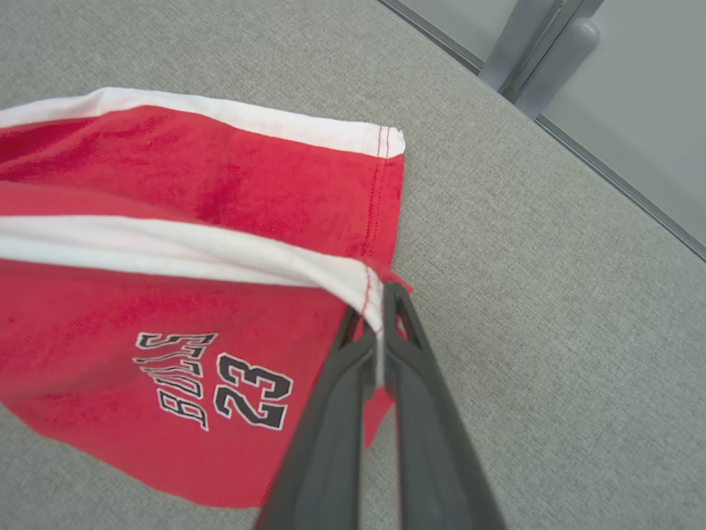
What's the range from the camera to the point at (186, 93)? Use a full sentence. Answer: The camera is separated from the point at (186, 93) by 22.1 cm.
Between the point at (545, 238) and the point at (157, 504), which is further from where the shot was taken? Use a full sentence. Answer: In terms of distance to the camera, between the point at (157, 504) and the point at (545, 238) the larger belongs to the point at (545, 238).
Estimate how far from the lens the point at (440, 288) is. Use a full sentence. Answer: The camera is separated from the point at (440, 288) by 20.6 cm.
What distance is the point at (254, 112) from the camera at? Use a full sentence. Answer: The distance between the lens and the point at (254, 112) is 21.9 cm.
